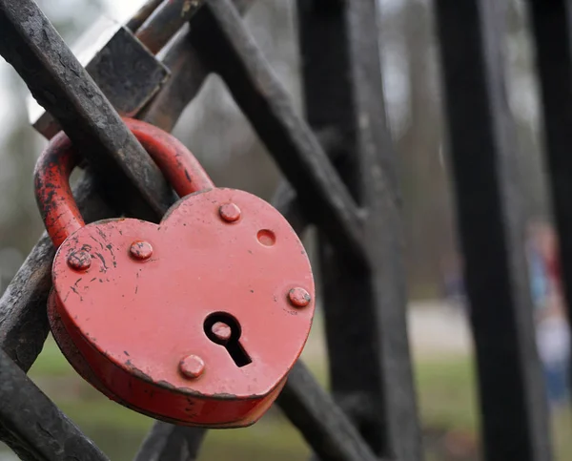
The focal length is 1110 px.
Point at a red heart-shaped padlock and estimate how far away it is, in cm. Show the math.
Pixel: (179, 298)
Opposite edges: (36, 183), (285, 378)
Size in pixels = sqrt((285 - 36)^2 + (378 - 183)^2) = 316 px
Actual size ≈ 8.6 cm
Distance = focal length * actual size / size in pixels = 1110 * 8.6 / 316 = 30.2 cm
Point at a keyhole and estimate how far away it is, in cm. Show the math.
Pixel: (227, 336)
Opposite edges: (212, 314), (247, 364)
Size in pixels = sqrt((247 - 212)^2 + (364 - 314)^2) = 61 px
Actual size ≈ 1.7 cm
Distance = focal length * actual size / size in pixels = 1110 * 1.7 / 61 = 30.9 cm
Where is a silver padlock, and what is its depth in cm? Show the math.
Pixel: (112, 73)
Opposite edges: (30, 120), (148, 50)
Size in pixels = sqrt((148 - 30)^2 + (120 - 50)^2) = 137 px
Actual size ≈ 4.6 cm
Distance = focal length * actual size / size in pixels = 1110 * 4.6 / 137 = 37.3 cm
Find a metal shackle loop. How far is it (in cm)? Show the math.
Pixel: (69, 157)
Opposite edges: (36, 194), (191, 154)
Size in pixels = sqrt((191 - 36)^2 + (194 - 154)^2) = 160 px
Actual size ≈ 4.9 cm
Distance = focal length * actual size / size in pixels = 1110 * 4.9 / 160 = 34.0 cm
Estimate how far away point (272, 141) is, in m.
0.44
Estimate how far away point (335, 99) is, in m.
0.49
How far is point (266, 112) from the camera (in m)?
0.43
